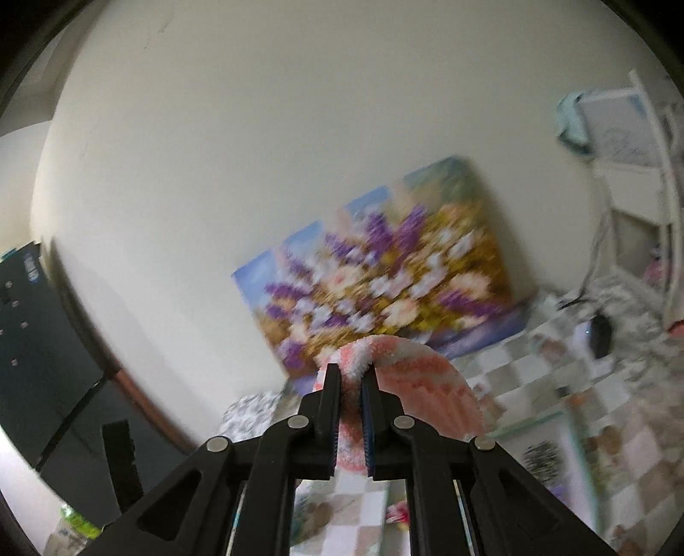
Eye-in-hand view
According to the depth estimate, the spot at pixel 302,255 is 23 in from the camera.
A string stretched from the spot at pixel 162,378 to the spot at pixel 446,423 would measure 53 in.
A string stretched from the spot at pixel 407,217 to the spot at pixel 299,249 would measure 10 in.
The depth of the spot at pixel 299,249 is 22 in.
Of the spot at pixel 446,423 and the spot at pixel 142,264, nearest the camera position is the spot at pixel 446,423.
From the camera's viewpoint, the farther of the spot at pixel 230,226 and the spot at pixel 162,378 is the spot at pixel 162,378.
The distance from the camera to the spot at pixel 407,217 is 20 in.
